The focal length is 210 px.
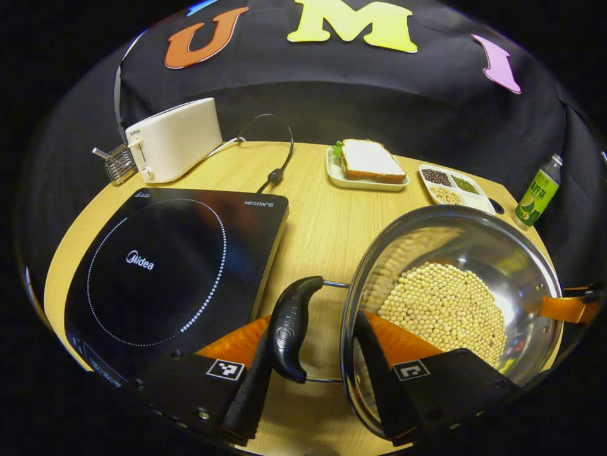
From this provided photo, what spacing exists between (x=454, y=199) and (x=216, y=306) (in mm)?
357

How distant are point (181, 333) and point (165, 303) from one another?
0.03m

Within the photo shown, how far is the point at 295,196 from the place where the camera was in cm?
28.2

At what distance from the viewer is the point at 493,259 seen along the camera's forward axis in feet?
0.54

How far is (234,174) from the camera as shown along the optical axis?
0.34 meters

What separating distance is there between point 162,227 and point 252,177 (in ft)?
0.61

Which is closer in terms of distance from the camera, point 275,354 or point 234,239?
point 275,354

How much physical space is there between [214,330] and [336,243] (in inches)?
6.15

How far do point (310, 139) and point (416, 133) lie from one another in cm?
28.8

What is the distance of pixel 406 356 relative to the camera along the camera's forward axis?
71 millimetres

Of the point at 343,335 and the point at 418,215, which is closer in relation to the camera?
the point at 343,335

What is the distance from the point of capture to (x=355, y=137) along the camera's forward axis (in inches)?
18.52

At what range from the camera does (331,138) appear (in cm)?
48.5

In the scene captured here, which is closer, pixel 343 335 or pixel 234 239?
pixel 343 335

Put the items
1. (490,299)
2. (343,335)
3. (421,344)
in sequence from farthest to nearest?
(490,299)
(343,335)
(421,344)

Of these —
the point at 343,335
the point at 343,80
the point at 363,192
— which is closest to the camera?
the point at 343,335

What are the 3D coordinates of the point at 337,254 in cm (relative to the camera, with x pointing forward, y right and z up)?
(20.8, 3.6, -3.1)

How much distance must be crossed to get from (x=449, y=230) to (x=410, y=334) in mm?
143

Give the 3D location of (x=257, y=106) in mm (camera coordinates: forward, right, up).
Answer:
(437, -131, 362)

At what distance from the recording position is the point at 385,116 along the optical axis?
0.41m

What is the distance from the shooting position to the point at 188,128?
0.995 feet

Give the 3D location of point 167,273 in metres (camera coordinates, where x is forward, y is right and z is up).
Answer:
(0.142, -0.119, -0.043)

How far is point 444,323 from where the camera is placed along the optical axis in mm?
141
